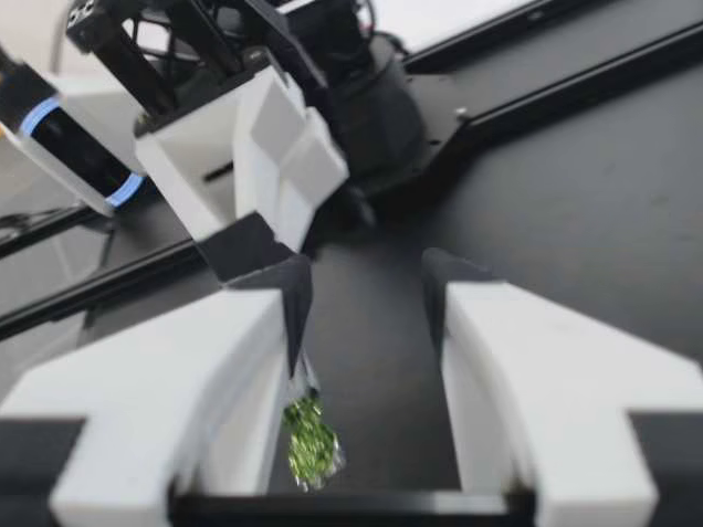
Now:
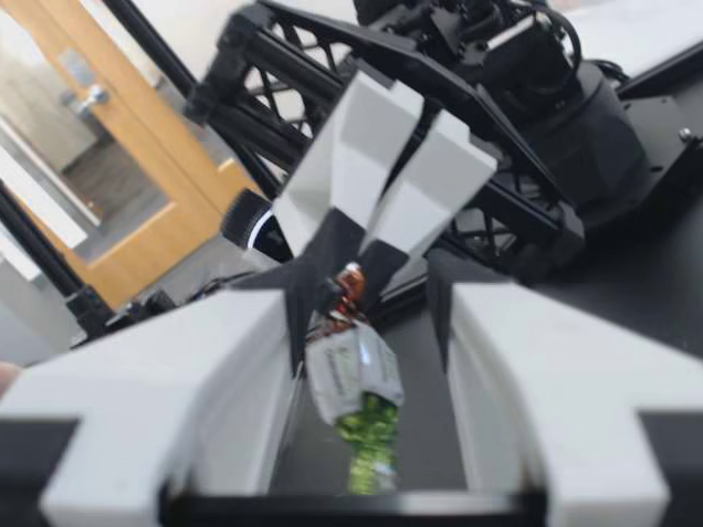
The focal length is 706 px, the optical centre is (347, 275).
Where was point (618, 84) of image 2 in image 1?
[402, 57]
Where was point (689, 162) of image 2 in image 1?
[461, 138]
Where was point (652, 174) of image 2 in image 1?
[431, 146]
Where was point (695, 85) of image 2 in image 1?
[469, 67]
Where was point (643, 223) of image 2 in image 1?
[423, 190]
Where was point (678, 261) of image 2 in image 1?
[450, 226]
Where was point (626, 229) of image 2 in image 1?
[407, 194]
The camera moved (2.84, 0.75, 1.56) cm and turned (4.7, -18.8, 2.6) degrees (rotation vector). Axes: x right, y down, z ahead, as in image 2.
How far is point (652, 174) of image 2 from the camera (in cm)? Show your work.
Match in image 1: (431, 146)
Lens distortion: small
With the camera's turn undone = (431, 146) rotated by (-4.7, 18.8, -2.6) degrees = (677, 186)
Disparity in x = 677 − 652 = 25 px
Pixels from centre = 677 − 347 = 330 px
Depth = (focal length × move right − pixels from centre × move ahead) / disparity = (706 × 2.84 − 330 × 1.56) / 25 = (2005.04 − 514.8) / 25 = 1490.24 / 25 = 59.6 cm
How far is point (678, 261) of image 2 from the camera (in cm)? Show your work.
Match in image 1: (450, 226)
Lens distortion: small
With the camera's turn undone = (450, 226) rotated by (-4.7, 18.8, -2.6) degrees = (706, 272)
Disparity in x = 706 − 678 = 28 px
Pixels from centre = 706 − 347 = 359 px
Depth = (focal length × move right − pixels from centre × move ahead) / disparity = (706 × 2.84 − 359 × 1.56) / 28 = (2005.04 − 560.04) / 28 = 1445 / 28 = 51.6 cm
